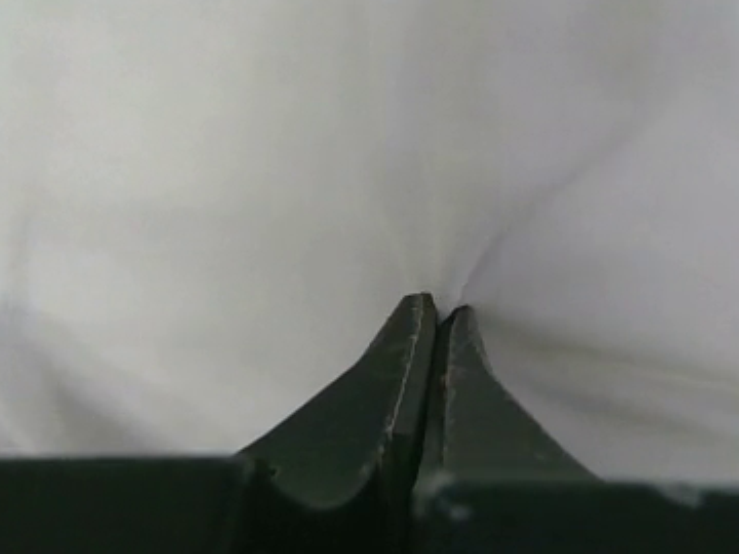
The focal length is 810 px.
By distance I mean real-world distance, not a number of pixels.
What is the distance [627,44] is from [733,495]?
0.575ft

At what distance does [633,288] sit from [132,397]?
13.1 cm

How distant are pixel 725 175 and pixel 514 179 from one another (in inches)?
2.14

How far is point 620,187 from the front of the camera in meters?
0.195

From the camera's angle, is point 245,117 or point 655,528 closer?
point 655,528

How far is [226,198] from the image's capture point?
202 mm

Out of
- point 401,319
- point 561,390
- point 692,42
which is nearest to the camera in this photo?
point 401,319

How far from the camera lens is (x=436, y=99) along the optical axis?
0.193 m

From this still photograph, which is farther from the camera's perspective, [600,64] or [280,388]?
[280,388]

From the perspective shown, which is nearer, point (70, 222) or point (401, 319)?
point (401, 319)

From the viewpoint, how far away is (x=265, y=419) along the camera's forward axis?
0.725 feet

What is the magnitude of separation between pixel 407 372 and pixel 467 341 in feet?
0.052

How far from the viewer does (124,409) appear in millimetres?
219

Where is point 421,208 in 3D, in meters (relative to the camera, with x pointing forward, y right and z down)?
(0.200, 0.013, -0.017)

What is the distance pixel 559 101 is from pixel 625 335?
0.062 metres

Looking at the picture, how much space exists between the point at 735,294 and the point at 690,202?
28 millimetres

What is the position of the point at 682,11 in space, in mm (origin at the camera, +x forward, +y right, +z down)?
(185, 76, -64)

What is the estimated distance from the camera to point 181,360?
0.216 m

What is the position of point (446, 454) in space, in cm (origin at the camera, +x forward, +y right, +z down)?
(8.0, 0.8, 1.7)

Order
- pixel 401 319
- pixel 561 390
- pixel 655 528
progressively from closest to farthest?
pixel 655 528 → pixel 401 319 → pixel 561 390

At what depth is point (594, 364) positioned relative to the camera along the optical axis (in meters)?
0.208

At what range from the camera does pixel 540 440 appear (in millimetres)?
84

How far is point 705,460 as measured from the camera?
0.218m
